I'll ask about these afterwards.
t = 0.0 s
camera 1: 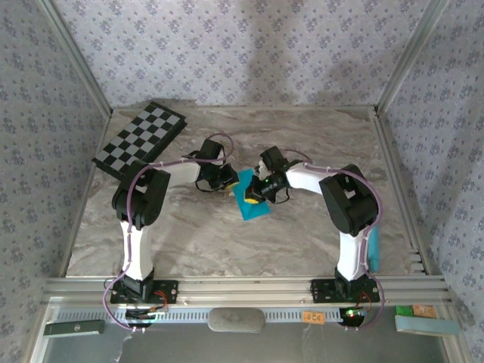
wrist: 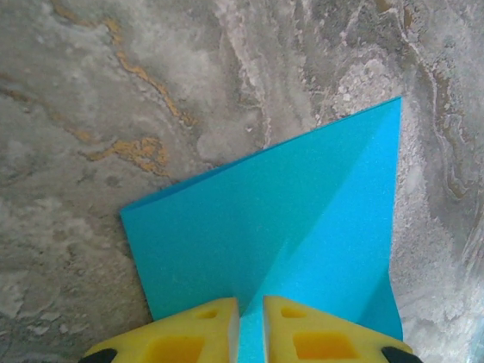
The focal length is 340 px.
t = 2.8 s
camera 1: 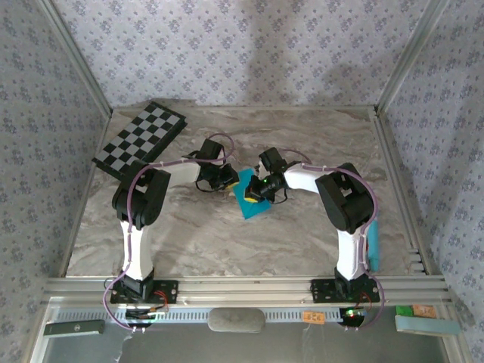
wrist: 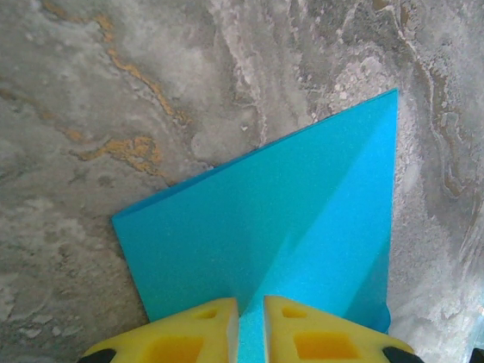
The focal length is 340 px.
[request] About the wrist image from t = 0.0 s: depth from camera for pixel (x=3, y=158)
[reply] 5.2 centimeters or so.
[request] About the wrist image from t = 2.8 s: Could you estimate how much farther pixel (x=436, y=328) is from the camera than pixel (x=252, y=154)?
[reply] 13.5 centimeters behind.
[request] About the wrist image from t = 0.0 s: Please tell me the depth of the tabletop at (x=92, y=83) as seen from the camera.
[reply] 5.7 centimeters, roughly.
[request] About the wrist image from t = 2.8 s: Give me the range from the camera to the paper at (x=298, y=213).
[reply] It's roughly 9.7 centimeters from the lens.
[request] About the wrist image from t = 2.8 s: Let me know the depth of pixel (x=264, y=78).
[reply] About 7.8 centimeters.
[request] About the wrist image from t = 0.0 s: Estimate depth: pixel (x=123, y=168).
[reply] About 6.4 centimeters.
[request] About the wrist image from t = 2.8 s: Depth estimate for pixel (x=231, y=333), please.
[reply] Maybe 7.6 centimeters.
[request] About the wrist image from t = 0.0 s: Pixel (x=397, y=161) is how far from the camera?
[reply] I'd estimate 12.4 centimeters.
